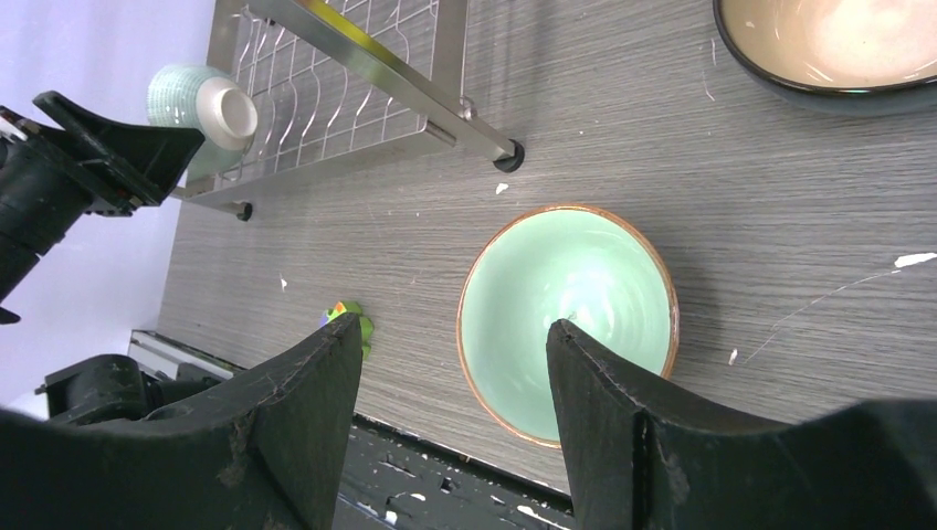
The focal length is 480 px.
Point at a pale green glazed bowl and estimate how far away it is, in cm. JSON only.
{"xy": [567, 265], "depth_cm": 27.2}
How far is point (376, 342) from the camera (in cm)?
40.3
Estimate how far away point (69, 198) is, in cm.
35.2
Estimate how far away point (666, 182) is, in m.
0.27
